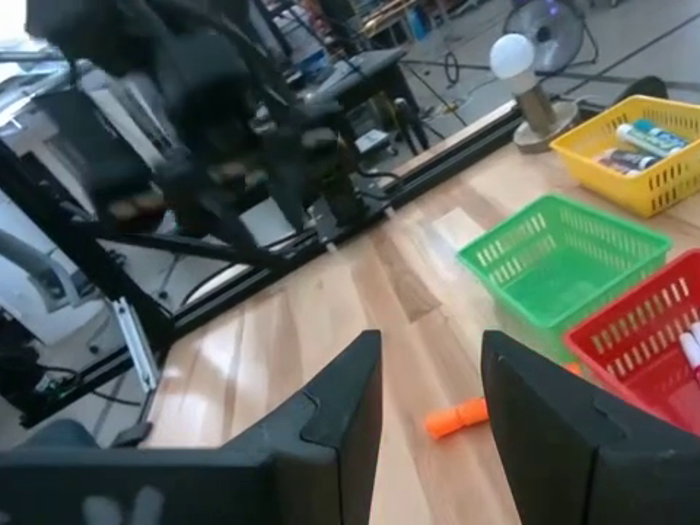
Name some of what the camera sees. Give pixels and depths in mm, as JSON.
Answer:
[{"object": "orange marker", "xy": [457, 417], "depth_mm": 347}]

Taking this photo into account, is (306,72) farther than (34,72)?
No

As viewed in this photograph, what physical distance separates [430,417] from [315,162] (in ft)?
0.73

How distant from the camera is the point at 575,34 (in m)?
3.10

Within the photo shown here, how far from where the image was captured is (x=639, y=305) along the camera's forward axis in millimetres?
295

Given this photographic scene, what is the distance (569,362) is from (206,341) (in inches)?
21.33

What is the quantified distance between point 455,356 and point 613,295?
15.2 centimetres

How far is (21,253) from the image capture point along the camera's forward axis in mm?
3087

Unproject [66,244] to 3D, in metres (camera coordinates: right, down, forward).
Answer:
(-0.397, -0.025, 0.693)

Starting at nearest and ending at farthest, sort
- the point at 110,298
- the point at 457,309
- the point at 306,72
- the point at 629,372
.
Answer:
the point at 629,372 → the point at 457,309 → the point at 110,298 → the point at 306,72

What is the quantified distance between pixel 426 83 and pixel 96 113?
268.4 cm

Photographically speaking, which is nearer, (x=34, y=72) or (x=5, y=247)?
(x=5, y=247)

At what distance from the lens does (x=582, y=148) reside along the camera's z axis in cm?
52.4

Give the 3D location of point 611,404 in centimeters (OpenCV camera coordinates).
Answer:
(3.8, 2.1, 6.5)

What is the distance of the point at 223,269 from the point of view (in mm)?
873

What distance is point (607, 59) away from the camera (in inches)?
117.67

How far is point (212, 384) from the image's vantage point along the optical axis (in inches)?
24.11

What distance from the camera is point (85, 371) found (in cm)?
82.7
